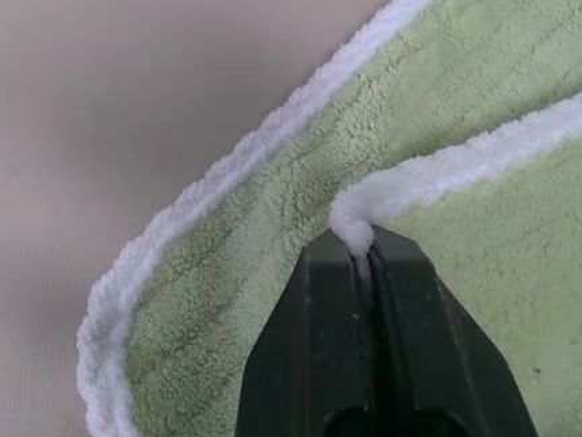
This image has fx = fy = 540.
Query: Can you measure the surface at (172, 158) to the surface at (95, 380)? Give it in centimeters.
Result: Around 4.9 cm.
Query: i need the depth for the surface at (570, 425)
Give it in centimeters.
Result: Around 9.3 cm.
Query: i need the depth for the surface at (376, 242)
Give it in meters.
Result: Around 0.083 m.
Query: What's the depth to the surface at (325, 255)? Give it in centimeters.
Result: Around 8.2 cm.
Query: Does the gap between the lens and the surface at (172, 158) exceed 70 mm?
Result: Yep.
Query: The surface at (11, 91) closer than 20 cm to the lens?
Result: Yep.
